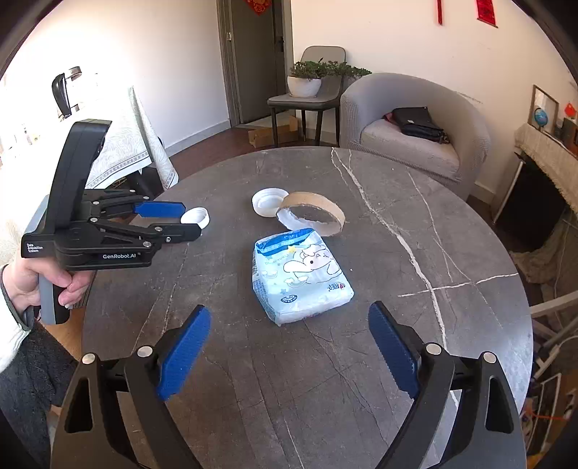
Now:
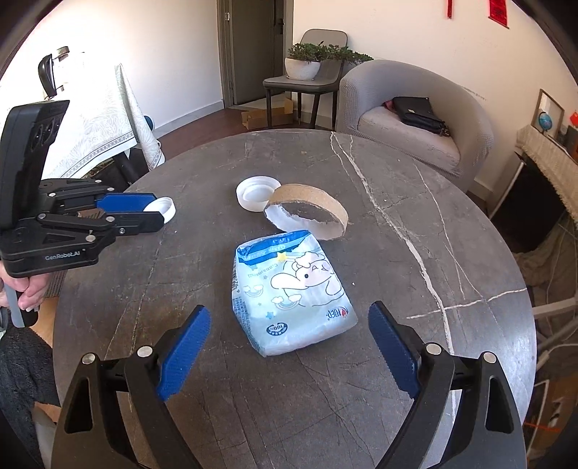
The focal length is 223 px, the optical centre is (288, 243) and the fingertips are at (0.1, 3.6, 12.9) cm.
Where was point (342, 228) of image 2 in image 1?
[340, 225]
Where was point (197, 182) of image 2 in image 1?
[216, 195]
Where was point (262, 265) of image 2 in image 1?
[276, 256]
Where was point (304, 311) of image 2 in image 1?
[310, 287]
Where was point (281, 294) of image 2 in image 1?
[292, 276]
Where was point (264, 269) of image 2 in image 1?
[278, 259]
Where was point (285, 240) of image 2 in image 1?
[294, 236]
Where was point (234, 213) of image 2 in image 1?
[250, 218]
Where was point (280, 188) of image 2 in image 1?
[288, 196]
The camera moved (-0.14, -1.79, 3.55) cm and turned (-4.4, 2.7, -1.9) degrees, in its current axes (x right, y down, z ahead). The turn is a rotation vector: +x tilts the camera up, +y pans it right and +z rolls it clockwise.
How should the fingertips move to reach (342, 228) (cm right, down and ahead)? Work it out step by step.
Match in image 1: (340, 225)
Lens distortion: small
With the camera's turn undone = (340, 225) rotated by (4.4, -2.7, 1.9) degrees = (330, 209)
Disparity in y = 209 − 228 = -19 px
Pixels from centre = 209 − 243 = -34 px
Depth = (focal length × move down − pixels from centre × move ahead) ÷ disparity = (223 × (-1.79) − (-34) × 3.55) ÷ (-19) = (-399.17 − (-120.7)) ÷ (-19) = -278.47 ÷ (-19) = 14.7 cm
Right of the camera = (x − centre x) × depth ÷ focal length = (342 − 288) × 14.7 ÷ 223 = 3.6 cm
Down from the camera = (y − centre y) × depth ÷ focal length = (228 − 243) × 14.7 ÷ 223 = -1.0 cm
From the fingertips = (right, down, depth) − fingertips = (3.6, -1.0, 14.7) − (0.1, 3.6, 12.9) = (3.5, -4.6, 1.8) cm
Between the fingers? no
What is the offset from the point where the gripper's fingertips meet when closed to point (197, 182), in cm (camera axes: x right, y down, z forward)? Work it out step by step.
Match in image 1: (216, 195)
Lens distortion: small
With the camera's turn undone = (216, 195) rotated by (4.4, -2.7, 1.9) degrees = (205, 173)
Disparity in y = 173 − 182 = -9 px, too small to triangulate
Estimated depth ≈ 21.7 cm
Right of the camera ≈ -9.7 cm
Down from the camera ≈ -6.5 cm
From the fingertips = (right, down, depth) − fingertips = (-9.7, -6.5, 21.7) − (0.1, 3.6, 12.9) = (-9.8, -10.1, 8.8) cm
Between the fingers? no
